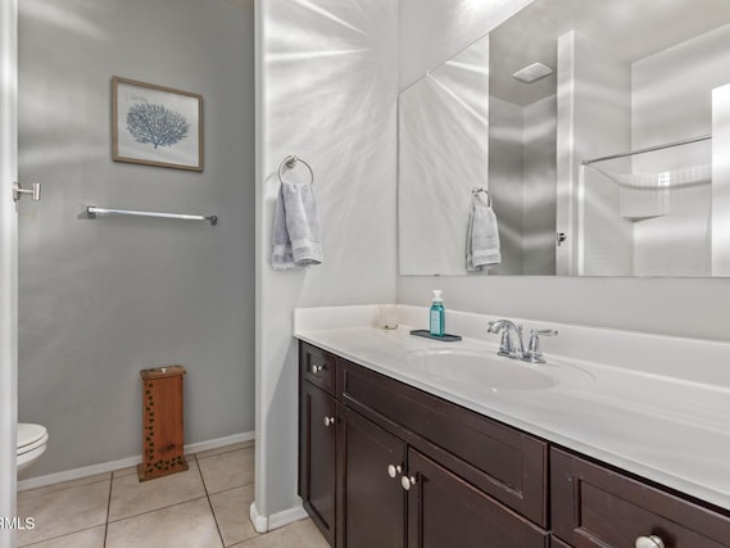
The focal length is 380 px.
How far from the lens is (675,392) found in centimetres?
86

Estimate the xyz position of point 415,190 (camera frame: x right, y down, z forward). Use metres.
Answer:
(0.24, -0.41, 1.84)

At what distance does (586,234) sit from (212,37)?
7.78ft

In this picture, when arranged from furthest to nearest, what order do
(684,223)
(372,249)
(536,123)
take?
(372,249) → (536,123) → (684,223)

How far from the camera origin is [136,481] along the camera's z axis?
1932 millimetres

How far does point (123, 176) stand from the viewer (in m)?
2.05

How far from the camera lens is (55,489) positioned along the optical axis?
6.05ft

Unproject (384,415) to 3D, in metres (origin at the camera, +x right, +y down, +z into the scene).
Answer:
(0.05, 0.40, 1.07)

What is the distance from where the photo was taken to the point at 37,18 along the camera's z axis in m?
1.84

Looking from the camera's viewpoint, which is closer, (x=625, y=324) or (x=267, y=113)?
(x=625, y=324)

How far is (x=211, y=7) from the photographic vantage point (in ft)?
7.43

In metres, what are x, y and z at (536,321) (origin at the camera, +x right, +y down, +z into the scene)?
(0.57, 0.16, 1.26)

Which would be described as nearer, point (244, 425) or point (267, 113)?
point (267, 113)

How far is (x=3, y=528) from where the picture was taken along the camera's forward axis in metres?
1.08

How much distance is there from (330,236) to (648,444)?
137cm

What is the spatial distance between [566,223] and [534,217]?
0.40ft

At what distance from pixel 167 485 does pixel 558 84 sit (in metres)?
2.46

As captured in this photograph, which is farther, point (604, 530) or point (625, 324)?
point (625, 324)

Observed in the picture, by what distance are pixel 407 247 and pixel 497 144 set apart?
2.07 ft

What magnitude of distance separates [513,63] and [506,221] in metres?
0.57

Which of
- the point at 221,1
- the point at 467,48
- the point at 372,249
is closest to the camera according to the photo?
the point at 467,48

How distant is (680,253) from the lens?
3.14 ft

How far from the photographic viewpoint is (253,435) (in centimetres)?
244
